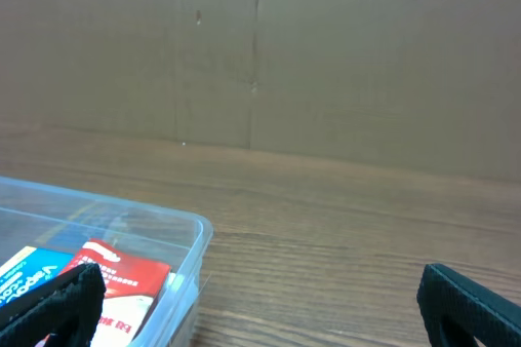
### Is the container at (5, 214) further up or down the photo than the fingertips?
Up

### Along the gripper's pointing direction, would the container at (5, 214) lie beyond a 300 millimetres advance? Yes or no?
No

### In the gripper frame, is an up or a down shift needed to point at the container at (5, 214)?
Down

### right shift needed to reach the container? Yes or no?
No

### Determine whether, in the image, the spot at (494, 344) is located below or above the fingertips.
Below

